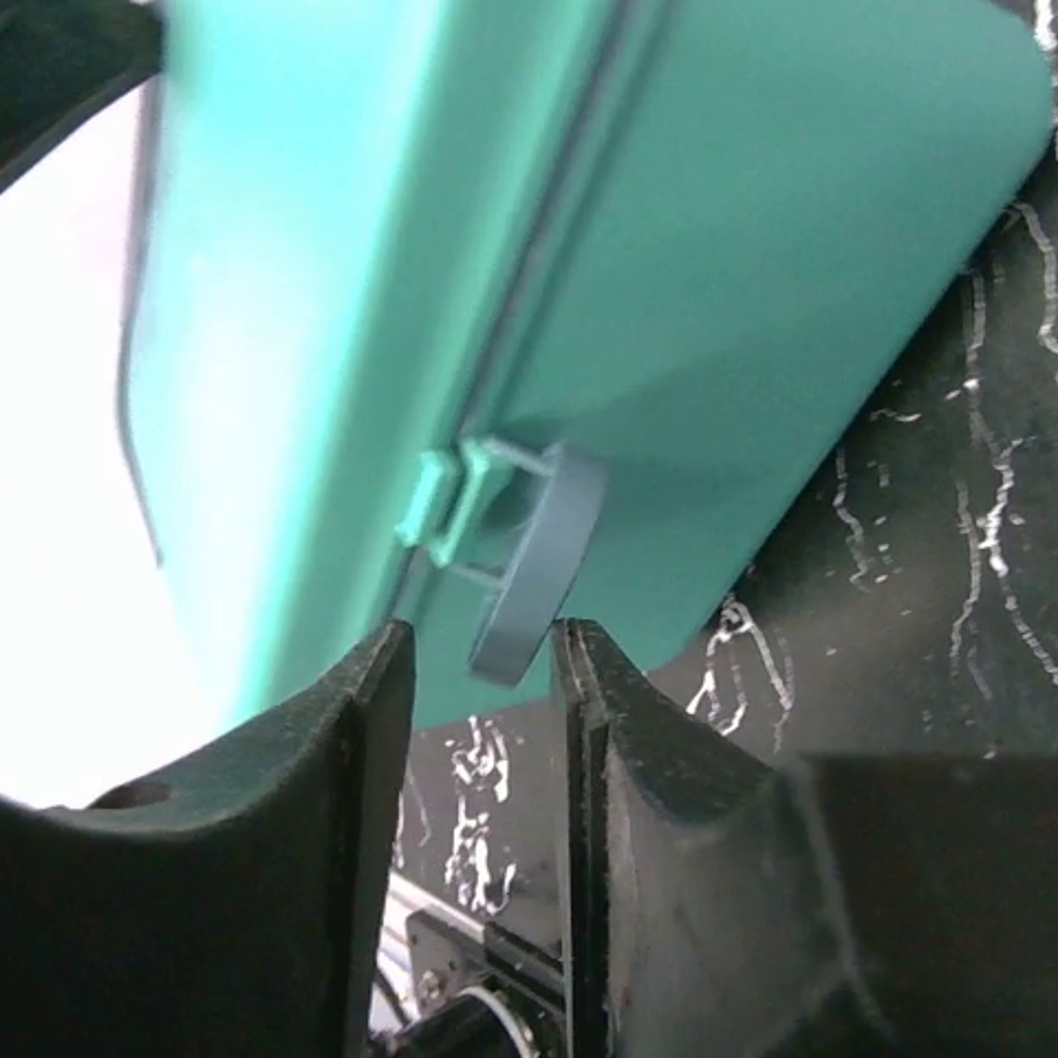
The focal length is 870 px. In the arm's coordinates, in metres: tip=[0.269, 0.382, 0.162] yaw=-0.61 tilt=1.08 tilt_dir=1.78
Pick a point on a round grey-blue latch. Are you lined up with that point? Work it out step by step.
Round grey-blue latch: pixel (534, 583)
Going straight down, the gripper lands at: (499, 630)
Gap right in the picture: about 0.006 m
Gap up in the picture: about 0.009 m
Picture right, in the arm's axes = (cos(yaw), sin(yaw)) = (cos(-0.61), sin(-0.61)) = (0.820, -0.573)
Picture up, in the arm's axes = (-sin(yaw), cos(yaw)) = (0.573, 0.820)
Move = gap right * picture right + gap up * picture up = 0.006 * (0.820, -0.573) + 0.009 * (0.573, 0.820) = (0.010, 0.004) m
New position = tip + move = (0.269, 0.382) + (0.010, 0.004) = (0.279, 0.386) m
Length of the move = sqrt(0.010^2 + 0.004^2) = 0.011 m
Lined up (within 0.02 m)? 0.011 < 0.02, so yes
